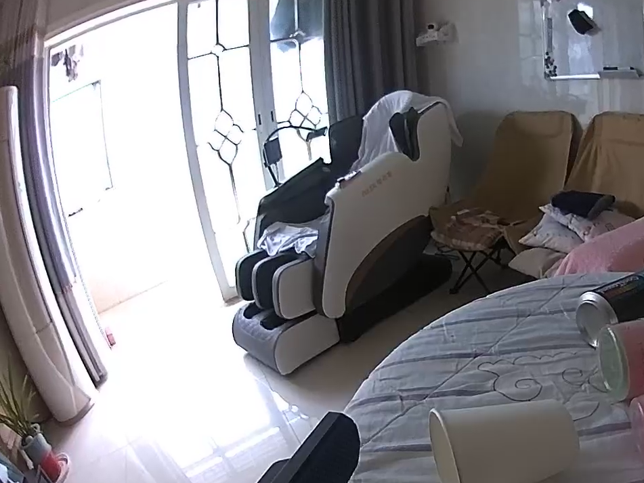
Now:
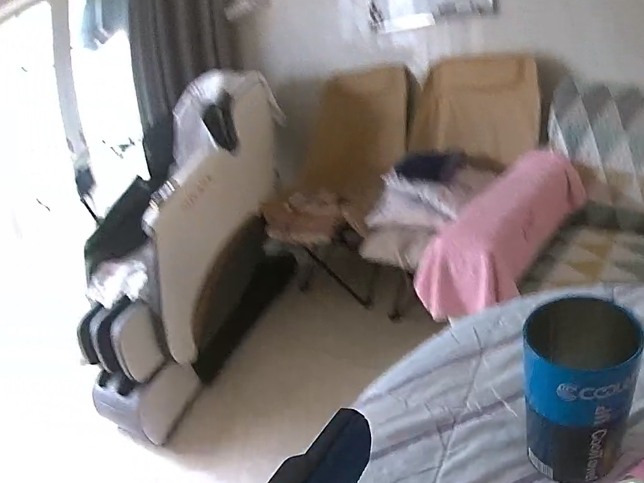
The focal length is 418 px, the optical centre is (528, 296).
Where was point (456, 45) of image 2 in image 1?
[616, 102]
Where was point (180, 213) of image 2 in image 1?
[358, 195]
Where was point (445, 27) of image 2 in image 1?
[607, 85]
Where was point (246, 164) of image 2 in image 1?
[422, 172]
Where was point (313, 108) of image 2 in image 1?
[489, 138]
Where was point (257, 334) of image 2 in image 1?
[402, 316]
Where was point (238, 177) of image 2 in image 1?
[414, 180]
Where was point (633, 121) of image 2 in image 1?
out of view
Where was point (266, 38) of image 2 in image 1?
[452, 69]
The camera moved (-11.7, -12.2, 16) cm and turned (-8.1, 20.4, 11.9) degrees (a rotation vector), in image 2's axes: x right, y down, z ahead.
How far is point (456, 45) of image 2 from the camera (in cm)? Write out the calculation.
Same point in image 1: (616, 102)
Lens distortion: too large to triangulate
Estimated depth ≈ 138.9 cm
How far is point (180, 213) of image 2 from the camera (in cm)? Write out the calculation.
Same point in image 1: (358, 195)
Lens distortion: too large to triangulate
Estimated depth ≈ 98.0 cm
